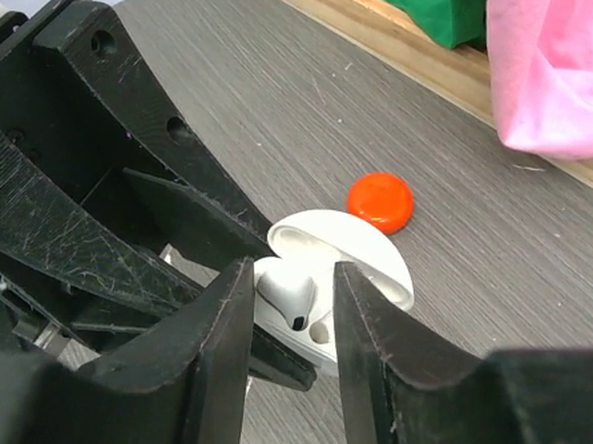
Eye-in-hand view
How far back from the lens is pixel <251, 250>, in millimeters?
About 167mm from the camera.
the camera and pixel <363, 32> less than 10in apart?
no
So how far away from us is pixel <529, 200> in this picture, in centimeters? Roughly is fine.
Its depth is about 40cm.
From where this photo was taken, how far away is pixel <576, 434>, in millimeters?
About 31mm from the camera.
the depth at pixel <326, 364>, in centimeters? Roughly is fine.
The depth is 16cm.
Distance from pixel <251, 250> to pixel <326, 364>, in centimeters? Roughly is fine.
Straight line: 4cm.
